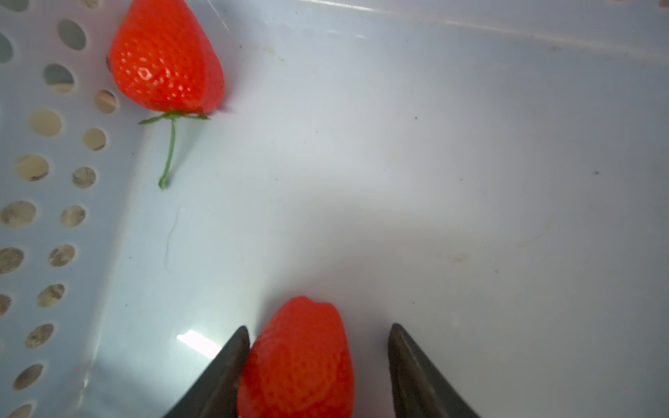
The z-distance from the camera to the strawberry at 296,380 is 7.1 cm.
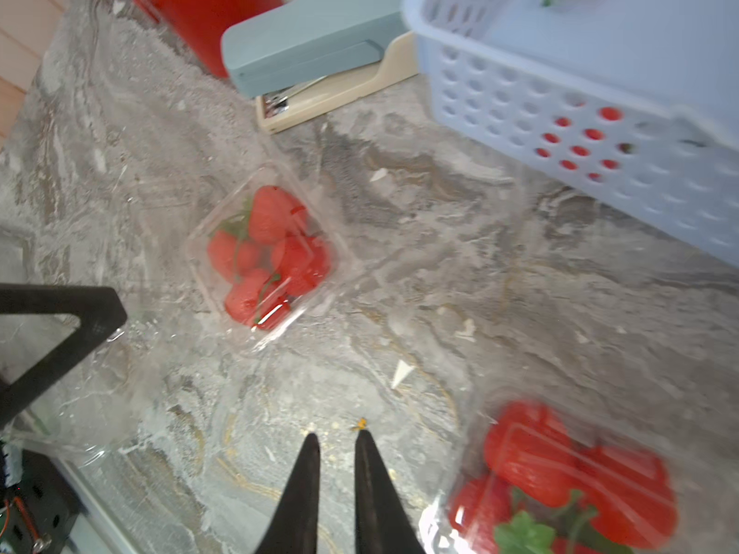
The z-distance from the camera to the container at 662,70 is 18.4 cm.
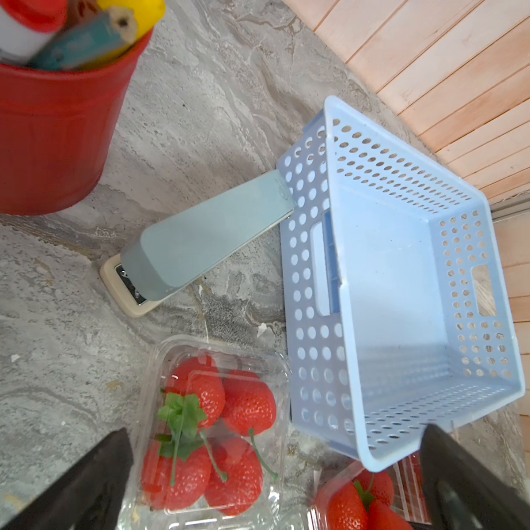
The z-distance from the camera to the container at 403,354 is 36.5 cm.
